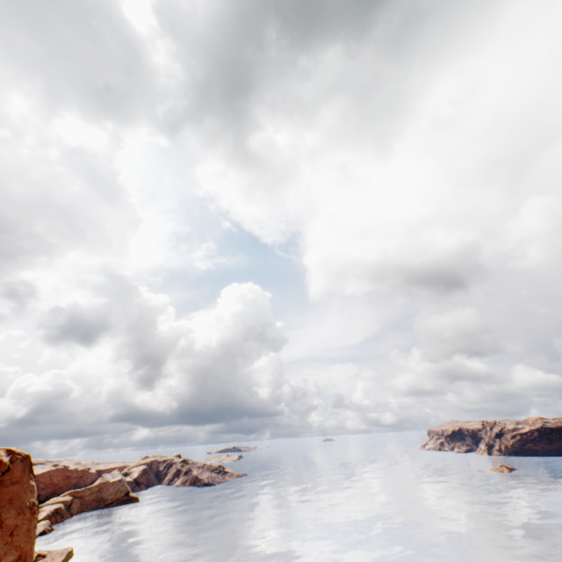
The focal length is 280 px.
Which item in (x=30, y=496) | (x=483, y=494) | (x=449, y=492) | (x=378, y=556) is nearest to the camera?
(x=30, y=496)

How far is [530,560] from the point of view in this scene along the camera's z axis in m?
40.8

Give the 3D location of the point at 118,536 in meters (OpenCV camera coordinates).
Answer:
(-36.30, 57.05, 62.62)

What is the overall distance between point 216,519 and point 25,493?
4843cm

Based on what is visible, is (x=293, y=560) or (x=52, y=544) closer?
(x=293, y=560)

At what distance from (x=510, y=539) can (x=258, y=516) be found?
51.8 metres

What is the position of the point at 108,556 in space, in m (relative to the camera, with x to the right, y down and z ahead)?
(-32.37, 51.65, 52.72)

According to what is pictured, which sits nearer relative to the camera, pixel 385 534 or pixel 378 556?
pixel 378 556

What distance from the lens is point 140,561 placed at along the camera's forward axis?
4956 centimetres

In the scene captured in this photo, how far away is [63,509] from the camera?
79.3 m

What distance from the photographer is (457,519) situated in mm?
58625

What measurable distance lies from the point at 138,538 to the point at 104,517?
2788 centimetres

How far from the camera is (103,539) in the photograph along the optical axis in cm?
6162

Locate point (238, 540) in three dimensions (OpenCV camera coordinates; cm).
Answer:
(-846, 5154, 5581)

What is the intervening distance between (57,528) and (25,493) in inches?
2143

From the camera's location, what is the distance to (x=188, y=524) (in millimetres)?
67500

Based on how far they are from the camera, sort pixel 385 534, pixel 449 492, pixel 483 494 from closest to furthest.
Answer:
pixel 385 534 → pixel 483 494 → pixel 449 492

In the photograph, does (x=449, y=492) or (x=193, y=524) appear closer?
(x=193, y=524)

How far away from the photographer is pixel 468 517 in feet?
194

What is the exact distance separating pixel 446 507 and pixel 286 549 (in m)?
41.5

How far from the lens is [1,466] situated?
35.3 m

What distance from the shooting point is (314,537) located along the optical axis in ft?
178

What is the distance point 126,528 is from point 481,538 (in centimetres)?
7657
